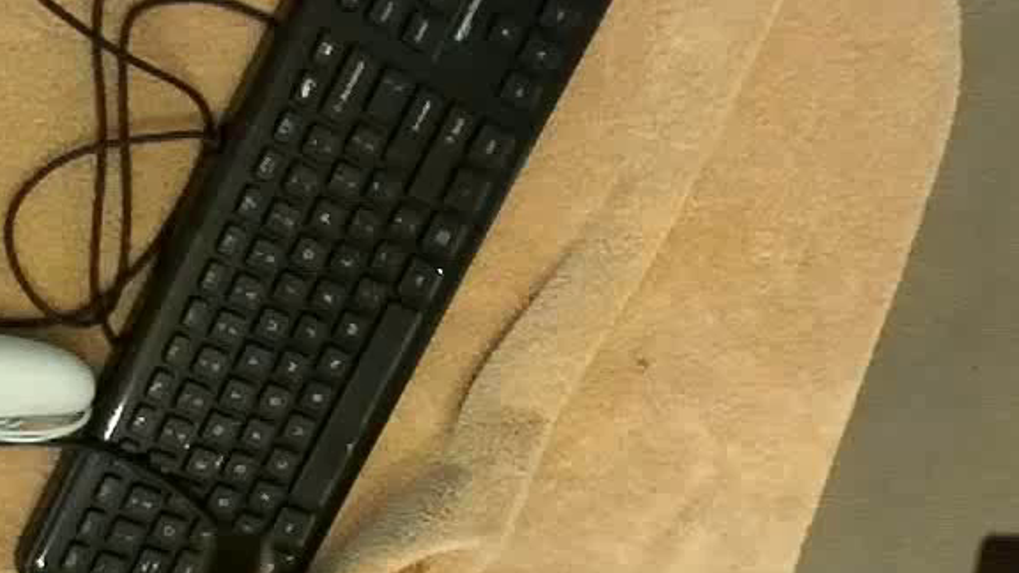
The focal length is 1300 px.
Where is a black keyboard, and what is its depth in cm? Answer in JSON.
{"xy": [361, 207], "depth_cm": 60.9}
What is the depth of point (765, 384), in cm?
73.8
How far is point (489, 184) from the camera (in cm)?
62.3
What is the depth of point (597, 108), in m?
0.642
